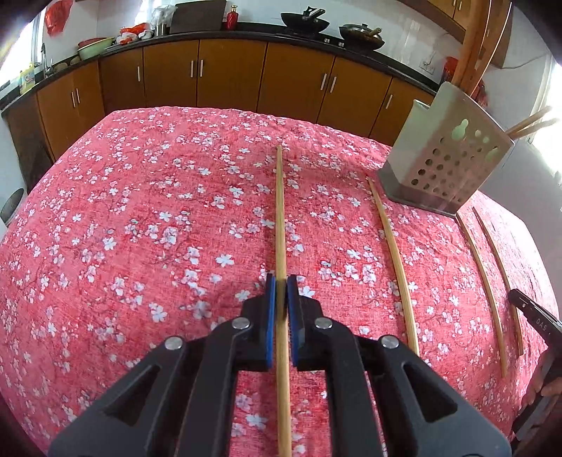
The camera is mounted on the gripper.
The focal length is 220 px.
> Checking: how far is the pale wooden chopstick at (280, 210) from my camera right now, in centimeters? Format: JSON
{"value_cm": 16.5}
> How much is the distance from the pale wooden chopstick at (280, 210) to the perforated metal utensil holder at (446, 165), in centimeters? Format: JSON
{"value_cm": 18.1}
> Camera-to-perforated metal utensil holder at (446, 165) range, in centimeters? Format: JSON
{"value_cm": 16.8}
> Depth check: is the spot at (427, 186) in front of the spot at (248, 280) from the camera's point of view? Format: JSON
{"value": false}
> From where this photo was taken, how far away is the spot at (308, 251), in centimeters? Format: JSON
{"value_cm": 15.0}
> Tell me the distance from the viewpoint to the spot at (429, 157). [centimeters] Format: JSON
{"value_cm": 16.5}
> am i right that the spot at (283, 289) is further from camera than the spot at (403, 194)
Format: JSON
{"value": false}
> how far away is the spot at (161, 320) from the camera in this shot
[centimeters] Format: JSON
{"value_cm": 10.1}
